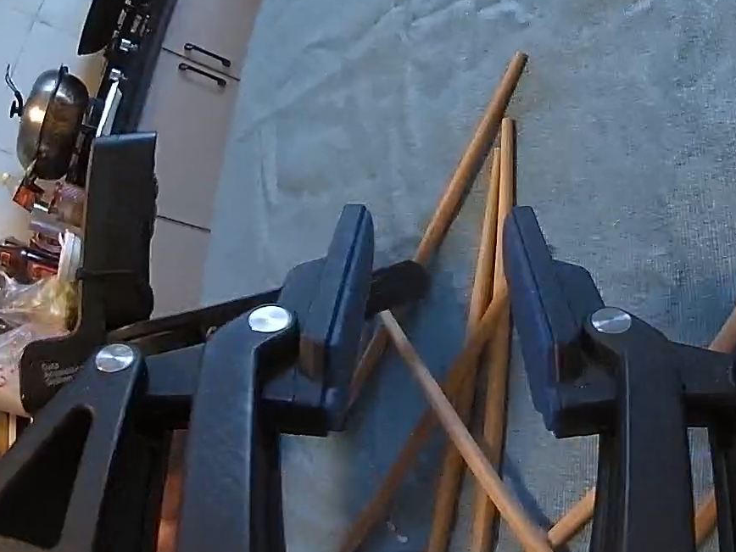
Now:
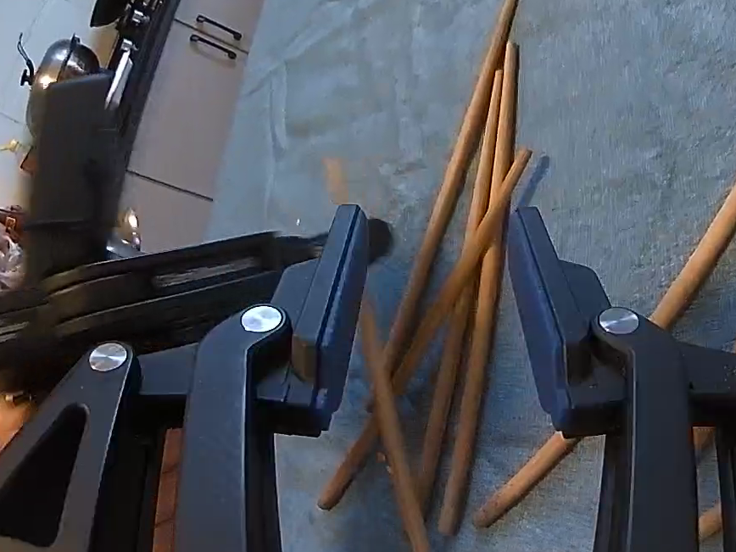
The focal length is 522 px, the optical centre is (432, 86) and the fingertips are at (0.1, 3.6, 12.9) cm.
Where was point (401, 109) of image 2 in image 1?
[395, 179]
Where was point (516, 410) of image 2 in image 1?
[525, 493]
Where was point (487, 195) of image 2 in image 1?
[491, 283]
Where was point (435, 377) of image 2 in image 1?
[442, 456]
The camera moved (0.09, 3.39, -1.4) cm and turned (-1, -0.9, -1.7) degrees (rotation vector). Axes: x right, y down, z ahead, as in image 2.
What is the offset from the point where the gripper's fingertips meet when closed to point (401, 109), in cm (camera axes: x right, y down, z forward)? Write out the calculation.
Same point in image 1: (395, 179)
Lens distortion: small
With the camera's turn undone = (395, 179) rotated by (1, 0.9, 1.7) degrees = (401, 169)
Disparity in y = 169 - 109 = 60 px
Pixels from centre = 169 - 86 = 83 px
Depth = (focal length * move down - pixels from centre * move ahead) / disparity = (522 * 3.39 - 83 * (-1.4)) / 60 = (1769.58 - (-116.2)) / 60 = 1885.78 / 60 = 31.4 cm
Right of the camera = (x - centre x) * depth / focal length = (401 - 432) * 31.4 / 522 = -1.9 cm
Down from the camera = (y - centre y) * depth / focal length = (109 - 86) * 31.4 / 522 = 1.4 cm
Offset = (right, down, depth) - fingertips = (-1.9, 1.4, 31.4) - (0.1, 3.6, 12.9) = (-2.0, -2.2, 18.5) cm
Between the fingers? no
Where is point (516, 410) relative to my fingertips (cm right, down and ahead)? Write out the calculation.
Same point in image 1: (525, 493)
Lens distortion: too large to triangulate
Depth: about 17.8 cm
Right of the camera: about 3.4 cm
Down from the camera: about 13.0 cm
Offset = (right, down, depth) - fingertips = (3.4, 13.0, 17.8) - (0.1, 3.6, 12.9) = (3.3, 9.4, 4.9) cm
Between the fingers? no
